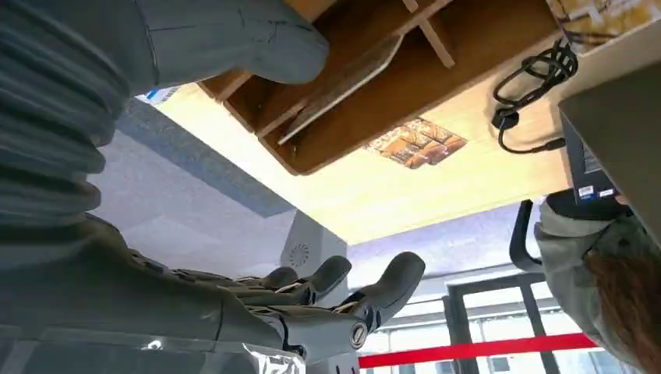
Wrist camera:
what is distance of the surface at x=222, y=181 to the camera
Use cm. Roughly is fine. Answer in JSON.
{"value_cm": 181}

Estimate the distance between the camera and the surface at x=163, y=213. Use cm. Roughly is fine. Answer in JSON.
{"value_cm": 207}

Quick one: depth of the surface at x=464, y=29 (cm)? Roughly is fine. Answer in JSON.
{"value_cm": 15}

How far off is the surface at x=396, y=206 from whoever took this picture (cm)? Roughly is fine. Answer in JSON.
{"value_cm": 51}

